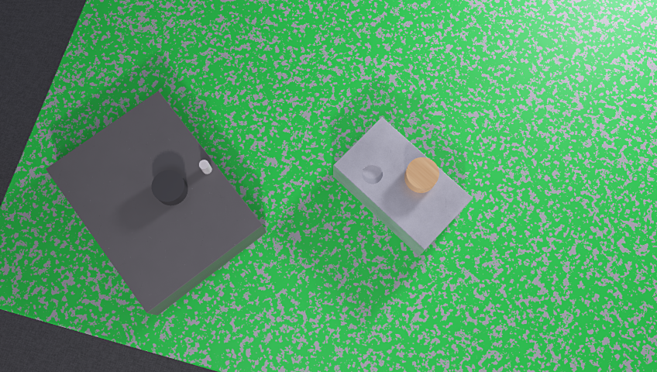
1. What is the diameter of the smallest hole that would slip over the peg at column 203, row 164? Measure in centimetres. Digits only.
1.1
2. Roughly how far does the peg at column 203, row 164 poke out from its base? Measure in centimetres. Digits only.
2.0
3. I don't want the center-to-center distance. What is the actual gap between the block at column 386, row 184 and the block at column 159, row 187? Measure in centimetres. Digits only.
10.4
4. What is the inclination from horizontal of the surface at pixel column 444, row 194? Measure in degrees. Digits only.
0
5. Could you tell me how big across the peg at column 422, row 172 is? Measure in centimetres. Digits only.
3.6
